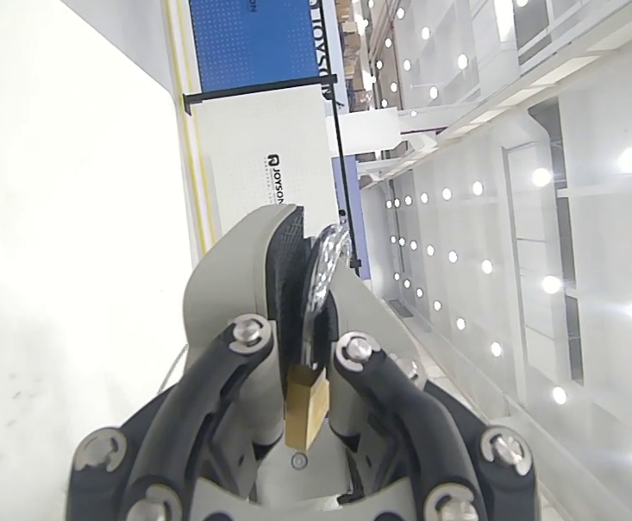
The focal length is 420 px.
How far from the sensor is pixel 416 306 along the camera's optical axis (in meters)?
7.26

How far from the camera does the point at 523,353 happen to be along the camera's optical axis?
212.96 inches

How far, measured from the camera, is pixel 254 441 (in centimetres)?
9.6

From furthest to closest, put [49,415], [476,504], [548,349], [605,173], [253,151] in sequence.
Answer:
[548,349] > [605,173] > [253,151] > [49,415] > [476,504]

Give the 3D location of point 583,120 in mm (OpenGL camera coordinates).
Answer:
(2616, 1369, -3919)

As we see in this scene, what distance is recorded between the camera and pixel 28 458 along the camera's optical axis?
287 mm

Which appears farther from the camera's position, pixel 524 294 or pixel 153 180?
pixel 524 294

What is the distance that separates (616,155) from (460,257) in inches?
117.52

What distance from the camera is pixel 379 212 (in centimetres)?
692.0

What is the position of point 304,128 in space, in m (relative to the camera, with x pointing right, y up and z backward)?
(-0.086, 1.010, -3.137)

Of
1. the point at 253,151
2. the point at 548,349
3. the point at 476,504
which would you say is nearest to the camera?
the point at 476,504

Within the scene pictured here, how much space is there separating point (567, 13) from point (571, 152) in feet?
4.30

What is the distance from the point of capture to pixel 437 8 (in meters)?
5.41

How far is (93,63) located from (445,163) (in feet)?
21.43

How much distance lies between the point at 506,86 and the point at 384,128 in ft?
5.67

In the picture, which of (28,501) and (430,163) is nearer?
(28,501)

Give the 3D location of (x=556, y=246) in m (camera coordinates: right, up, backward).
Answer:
(2.710, 0.159, -4.595)

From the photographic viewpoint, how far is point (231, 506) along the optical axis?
6.4cm

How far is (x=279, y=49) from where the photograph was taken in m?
3.06

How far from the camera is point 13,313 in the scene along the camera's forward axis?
0.28m

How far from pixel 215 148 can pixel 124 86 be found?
278.2 centimetres

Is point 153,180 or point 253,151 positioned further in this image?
point 253,151
